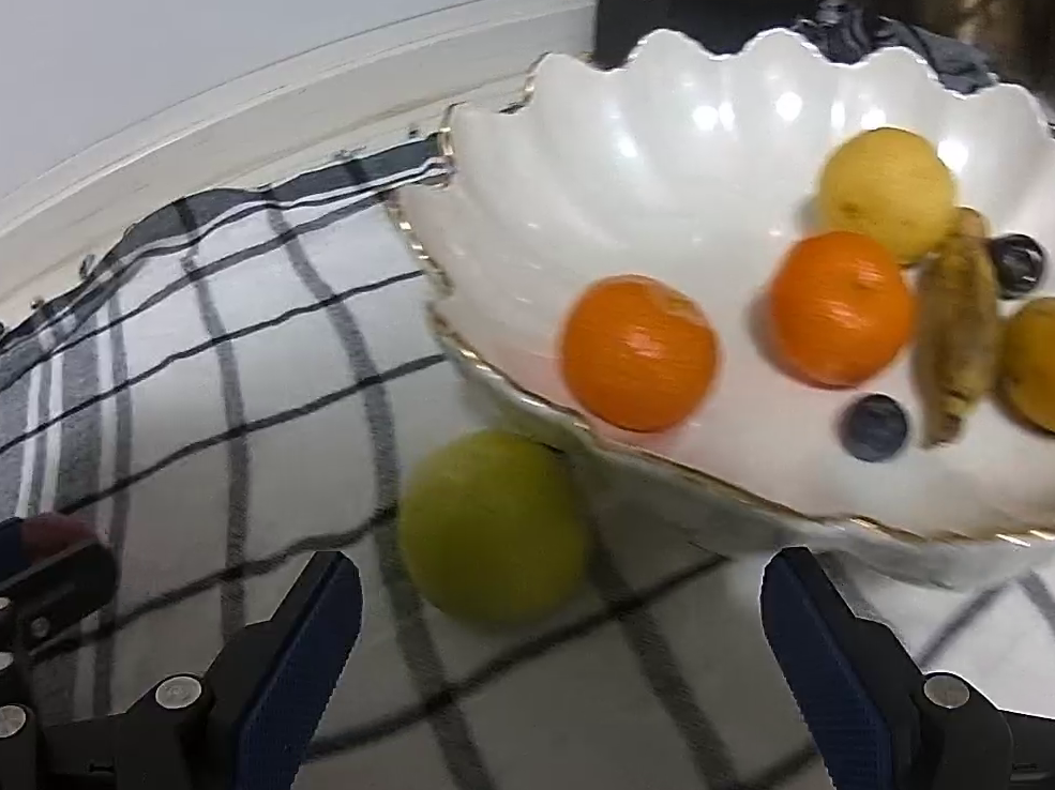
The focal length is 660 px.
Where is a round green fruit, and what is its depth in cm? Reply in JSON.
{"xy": [492, 527], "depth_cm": 14.3}
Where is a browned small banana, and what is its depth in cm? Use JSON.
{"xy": [959, 329], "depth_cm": 17.5}
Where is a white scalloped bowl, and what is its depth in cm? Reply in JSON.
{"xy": [722, 116], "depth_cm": 28.8}
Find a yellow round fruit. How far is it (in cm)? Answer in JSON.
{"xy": [888, 192], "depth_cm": 21.0}
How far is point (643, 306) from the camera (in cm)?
17.7
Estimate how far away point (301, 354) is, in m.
0.251
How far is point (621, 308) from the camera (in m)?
0.177
